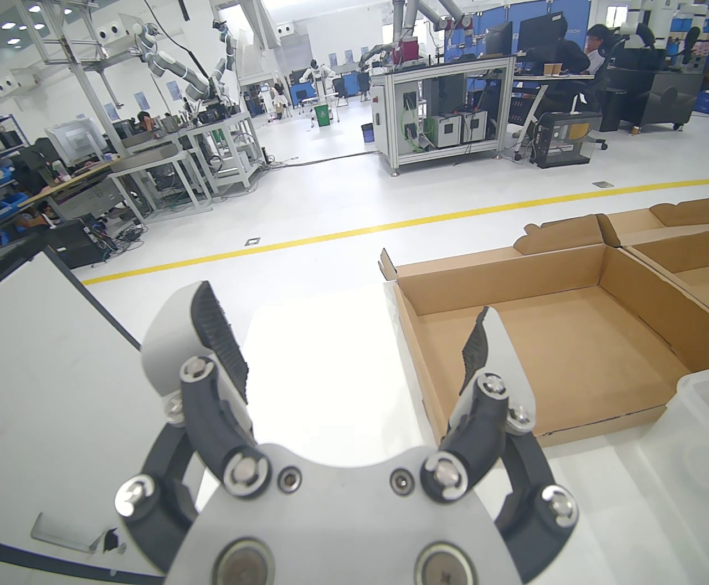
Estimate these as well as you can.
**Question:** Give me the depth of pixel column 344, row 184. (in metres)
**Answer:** It's 2.92 m away.

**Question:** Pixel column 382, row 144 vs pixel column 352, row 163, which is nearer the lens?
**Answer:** It looks like pixel column 382, row 144 is nearer.

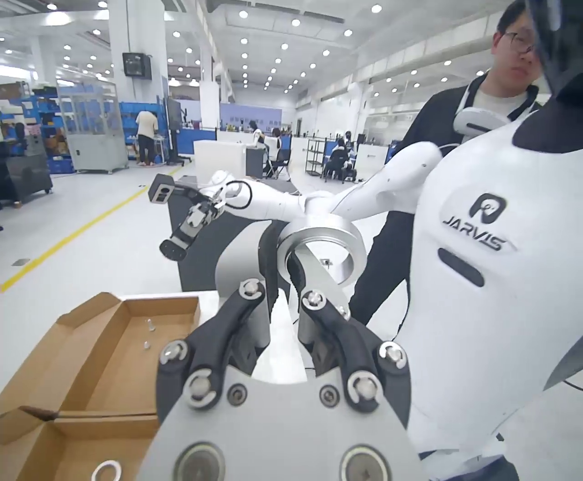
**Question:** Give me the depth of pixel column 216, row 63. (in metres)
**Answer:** It's 5.95 m away.

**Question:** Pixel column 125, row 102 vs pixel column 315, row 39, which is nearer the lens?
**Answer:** It looks like pixel column 125, row 102 is nearer.

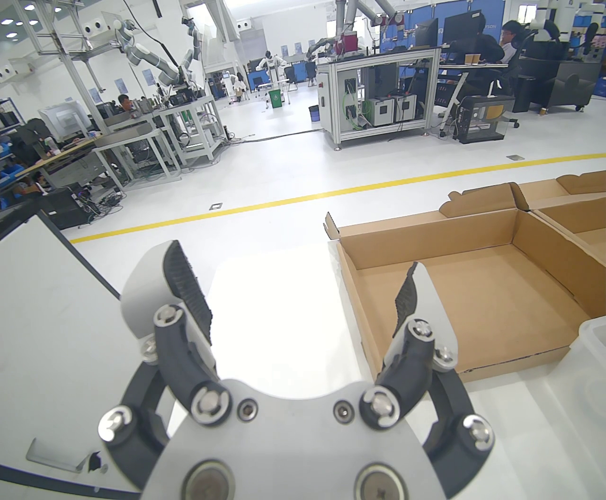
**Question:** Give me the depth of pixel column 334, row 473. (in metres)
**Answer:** It's 0.05 m away.

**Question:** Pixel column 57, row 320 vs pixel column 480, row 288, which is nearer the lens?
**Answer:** It looks like pixel column 480, row 288 is nearer.

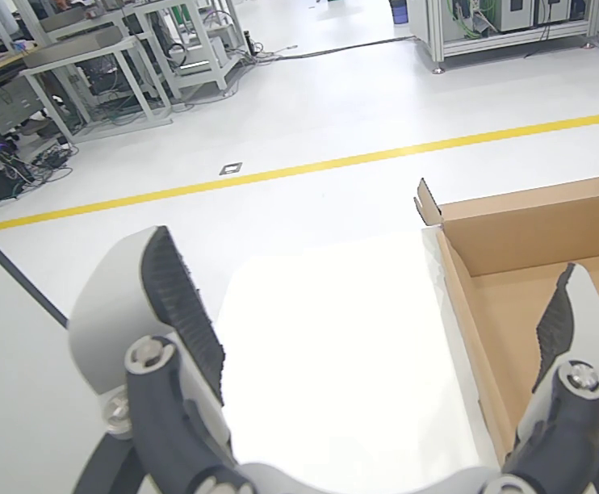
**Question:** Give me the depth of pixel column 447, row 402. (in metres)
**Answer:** It's 0.30 m away.

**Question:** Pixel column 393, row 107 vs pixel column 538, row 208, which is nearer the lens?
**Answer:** It looks like pixel column 538, row 208 is nearer.

